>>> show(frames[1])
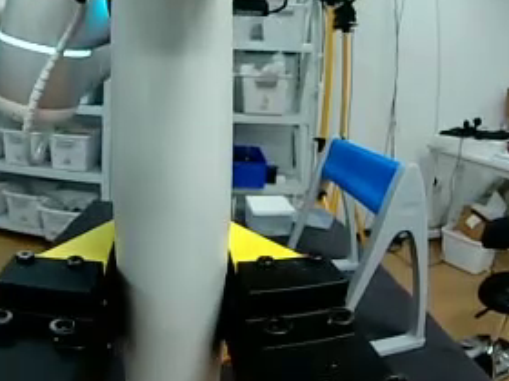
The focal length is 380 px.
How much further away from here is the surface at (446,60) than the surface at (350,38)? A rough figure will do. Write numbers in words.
Fifty-one centimetres.
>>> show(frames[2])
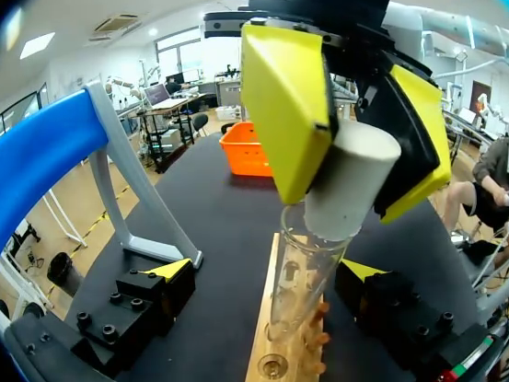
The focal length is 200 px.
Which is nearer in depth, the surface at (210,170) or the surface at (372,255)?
The surface at (372,255).
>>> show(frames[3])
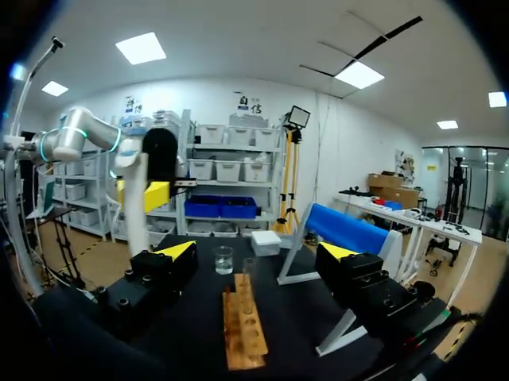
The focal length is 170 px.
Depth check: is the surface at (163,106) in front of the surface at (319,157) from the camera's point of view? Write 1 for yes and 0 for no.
1
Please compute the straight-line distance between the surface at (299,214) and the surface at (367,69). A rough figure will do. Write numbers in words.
Two hundred fifty-three centimetres.
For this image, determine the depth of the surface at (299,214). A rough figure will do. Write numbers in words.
Two hundred sixty-eight centimetres.
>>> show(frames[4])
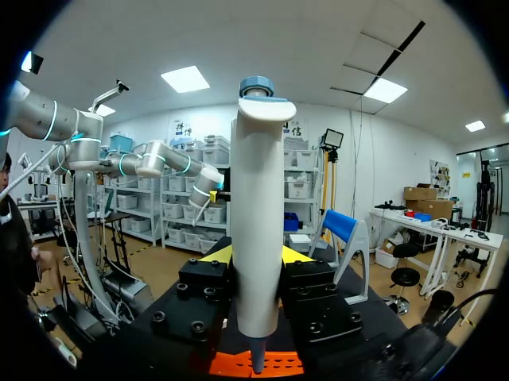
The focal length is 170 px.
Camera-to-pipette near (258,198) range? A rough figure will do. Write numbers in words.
Eight centimetres.
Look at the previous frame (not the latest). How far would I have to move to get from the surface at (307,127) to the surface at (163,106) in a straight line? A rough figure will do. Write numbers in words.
Two hundred forty centimetres.
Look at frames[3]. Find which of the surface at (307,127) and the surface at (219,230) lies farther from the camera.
The surface at (307,127).
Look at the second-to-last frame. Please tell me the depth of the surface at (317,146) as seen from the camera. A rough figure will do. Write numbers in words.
Two hundred sixty-four centimetres.
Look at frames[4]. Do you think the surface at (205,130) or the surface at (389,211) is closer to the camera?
The surface at (389,211).
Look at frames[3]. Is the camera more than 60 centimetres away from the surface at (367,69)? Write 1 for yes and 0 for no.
1
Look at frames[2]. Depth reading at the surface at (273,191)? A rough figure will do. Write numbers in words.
Forty centimetres.
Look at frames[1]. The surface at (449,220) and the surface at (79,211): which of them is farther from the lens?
The surface at (449,220).
